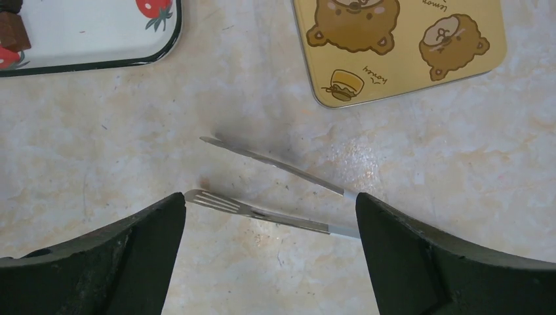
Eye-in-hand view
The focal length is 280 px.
Could you tell me how far to the left or right the yellow square bear-printed lid seen at (389, 48) is from the fingers, in cm? Positive means right. +11.0
What distance separates the yellow square bear-printed lid seen at (389, 48) from the camera, in cm? 26.9
Is the separation between the white strawberry-print tray seen at (89, 34) and the tool tip below 20 centimeters? Reply YES or NO. NO.
How far does the hand have to reach forward to get level with the chocolate seen at (14, 39), in cm? 20.4
